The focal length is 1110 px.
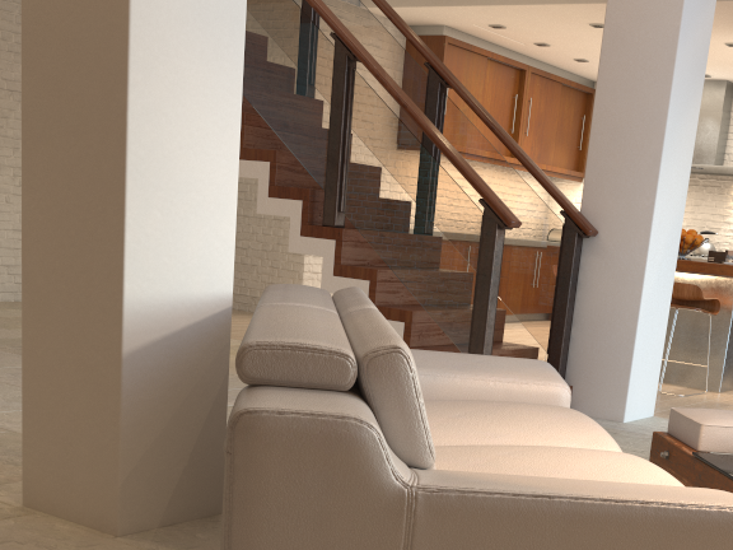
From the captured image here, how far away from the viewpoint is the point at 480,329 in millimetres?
5714

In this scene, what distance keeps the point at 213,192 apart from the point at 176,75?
344 millimetres

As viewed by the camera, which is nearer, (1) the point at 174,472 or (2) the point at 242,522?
(2) the point at 242,522

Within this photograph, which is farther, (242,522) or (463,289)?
(463,289)

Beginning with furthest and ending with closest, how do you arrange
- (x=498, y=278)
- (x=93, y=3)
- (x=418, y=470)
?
(x=498, y=278) > (x=93, y=3) > (x=418, y=470)

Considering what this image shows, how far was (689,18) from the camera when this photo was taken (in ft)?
20.5

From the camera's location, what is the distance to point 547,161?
1330 centimetres

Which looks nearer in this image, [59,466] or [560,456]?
[560,456]

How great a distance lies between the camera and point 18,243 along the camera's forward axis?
32.7 feet

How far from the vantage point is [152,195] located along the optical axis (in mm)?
3306

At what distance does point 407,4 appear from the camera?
419 inches

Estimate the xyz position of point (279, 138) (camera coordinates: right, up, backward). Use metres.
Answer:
(-0.50, 0.77, -6.89)

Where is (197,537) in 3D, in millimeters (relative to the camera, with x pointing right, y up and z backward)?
(-519, -790, -3334)

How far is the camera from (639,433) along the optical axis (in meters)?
5.96

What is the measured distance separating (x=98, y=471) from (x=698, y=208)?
11.0m

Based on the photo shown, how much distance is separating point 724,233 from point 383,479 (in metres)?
11.7

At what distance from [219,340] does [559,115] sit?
34.3ft

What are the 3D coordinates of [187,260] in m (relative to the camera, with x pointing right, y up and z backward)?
(-0.53, 0.03, -3.43)

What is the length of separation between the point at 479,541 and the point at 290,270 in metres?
8.75

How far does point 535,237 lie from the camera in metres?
6.59

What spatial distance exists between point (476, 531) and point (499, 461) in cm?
77

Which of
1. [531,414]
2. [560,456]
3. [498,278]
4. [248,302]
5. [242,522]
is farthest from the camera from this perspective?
[248,302]

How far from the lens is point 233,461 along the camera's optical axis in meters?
2.00
